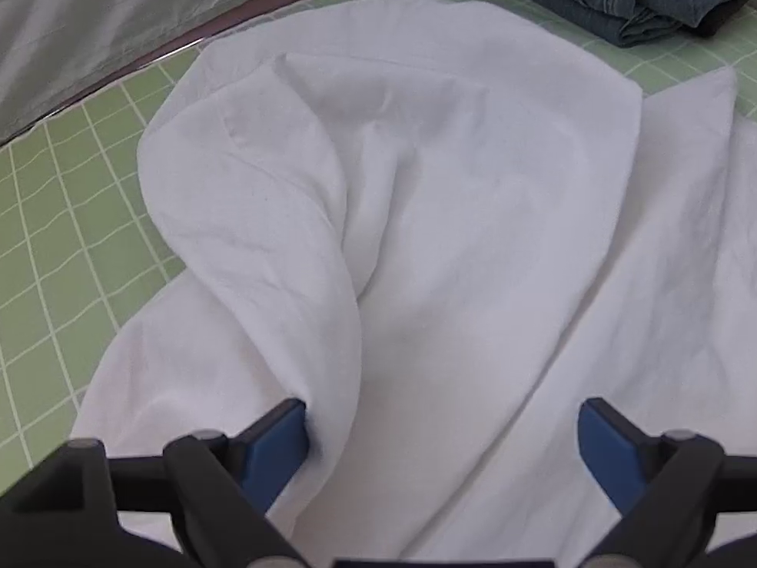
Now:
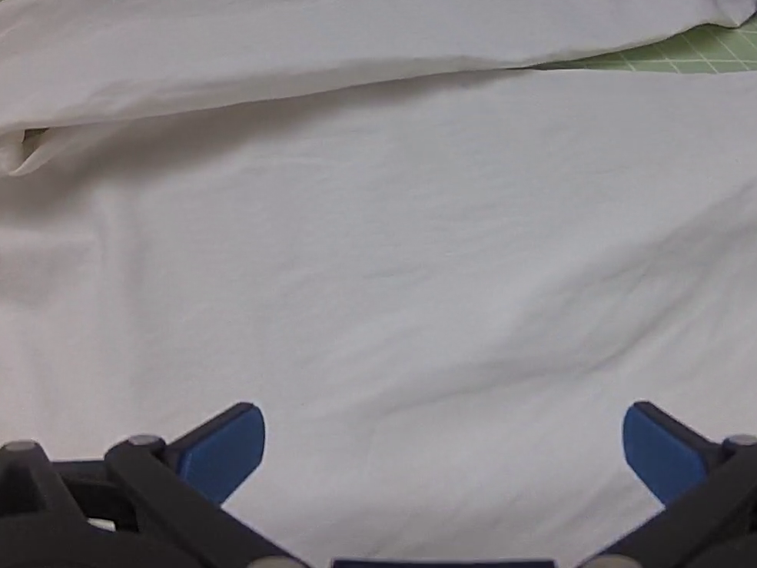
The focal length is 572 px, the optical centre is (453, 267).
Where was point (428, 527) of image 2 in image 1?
out of view
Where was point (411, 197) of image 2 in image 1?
hidden
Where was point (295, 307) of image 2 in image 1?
out of view
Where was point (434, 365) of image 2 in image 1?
out of view
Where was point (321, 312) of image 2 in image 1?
out of view
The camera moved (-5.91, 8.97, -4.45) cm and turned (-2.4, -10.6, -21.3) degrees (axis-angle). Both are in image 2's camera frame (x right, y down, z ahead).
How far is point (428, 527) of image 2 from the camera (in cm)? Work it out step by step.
In image 1: out of view, so can't triangulate
Depth by eye: about 18.6 cm
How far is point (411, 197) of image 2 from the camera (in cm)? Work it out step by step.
In image 1: hidden, so can't triangulate
Depth by eye: about 26.3 cm
